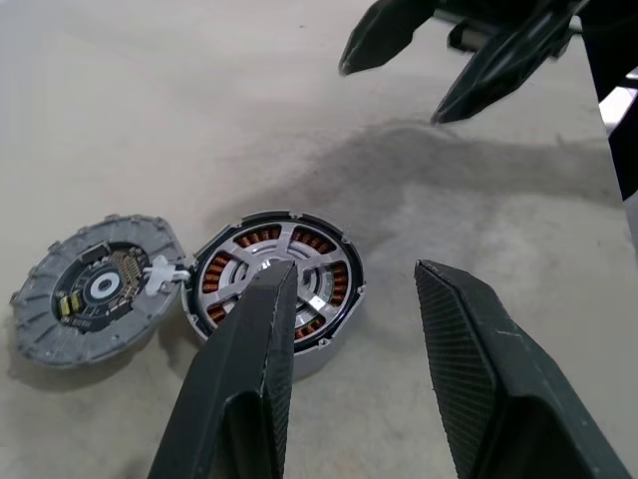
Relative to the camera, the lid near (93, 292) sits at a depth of 204mm.
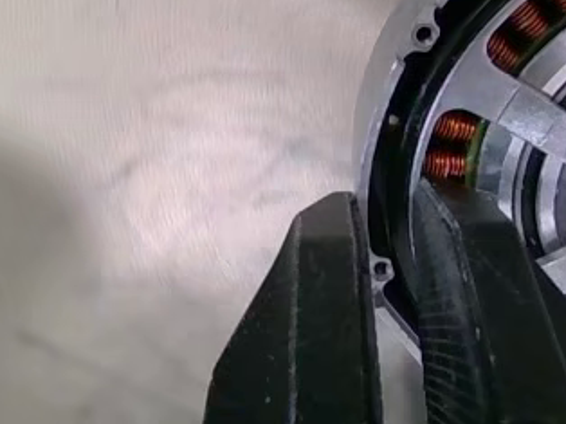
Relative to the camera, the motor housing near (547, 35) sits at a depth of 102mm.
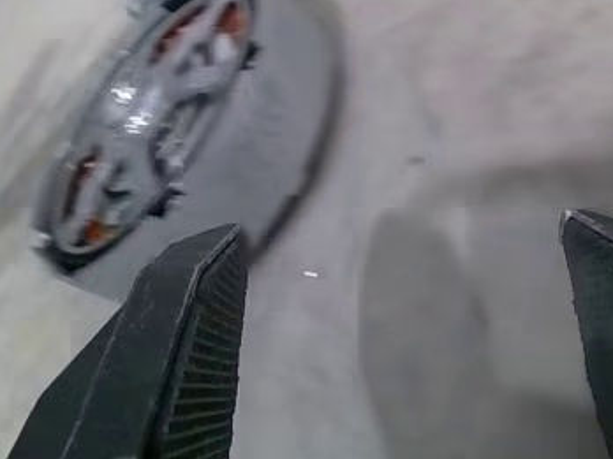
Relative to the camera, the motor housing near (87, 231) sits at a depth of 183mm.
